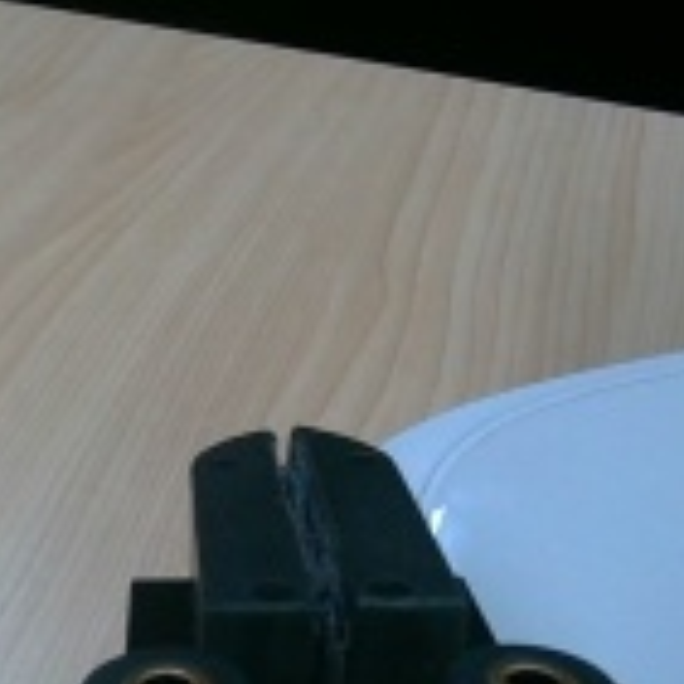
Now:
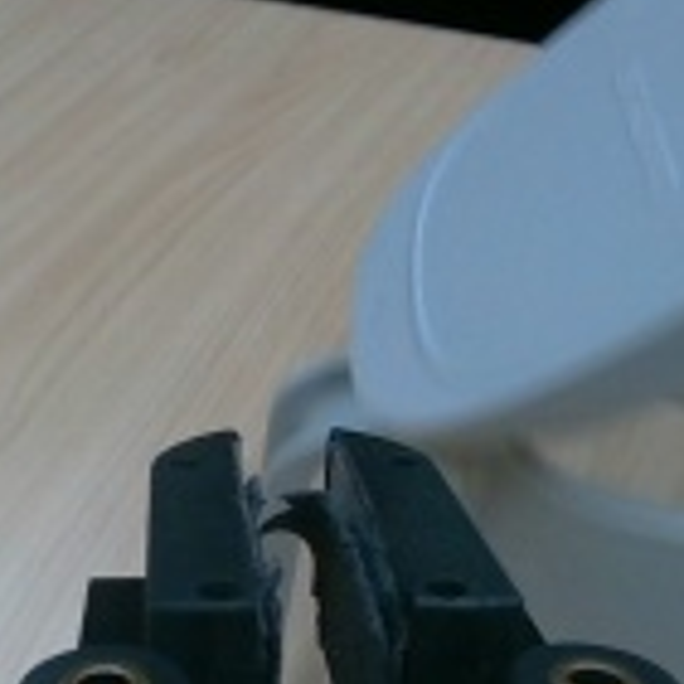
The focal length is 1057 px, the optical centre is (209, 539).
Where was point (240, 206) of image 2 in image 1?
[103, 291]
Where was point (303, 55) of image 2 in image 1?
[167, 89]
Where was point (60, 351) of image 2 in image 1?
out of view
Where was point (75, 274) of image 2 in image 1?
out of view
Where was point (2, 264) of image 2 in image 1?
out of view
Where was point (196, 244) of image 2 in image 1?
[53, 347]
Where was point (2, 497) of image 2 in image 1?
out of view
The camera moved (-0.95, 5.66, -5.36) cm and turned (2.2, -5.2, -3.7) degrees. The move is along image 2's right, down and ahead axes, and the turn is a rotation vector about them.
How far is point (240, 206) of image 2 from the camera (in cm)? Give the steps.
Match in image 1: (103, 291)
Lens distortion: small
Without the rotation = (103, 291) rotated by (-2.2, 5.2, 3.7) degrees = (214, 331)
Disparity in y = 331 − 206 = 125 px
Pixels from centre = 331 − 539 = -208 px
Depth = (focal length × move down − pixels from centre × move ahead) / disparity = (1057 × 5.66 − (-208) × (-5.36)) / 125 = (5982.62 − 1114.88) / 125 = 4867.74 / 125 = 38.9 cm
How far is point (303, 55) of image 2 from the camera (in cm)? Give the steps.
Match in image 1: (167, 89)
Lens distortion: small
Without the rotation = (167, 89) rotated by (-2.2, 5.2, 3.7) degrees = (290, 137)
Disparity in y = 137 − 55 = 82 px
Pixels from centre = 137 − 539 = -402 px
Depth = (focal length × move down − pixels from centre × move ahead) / disparity = (1057 × 5.66 − (-402) × (-5.36)) / 82 = (5982.62 − 2154.72) / 82 = 3827.9 / 82 = 46.7 cm
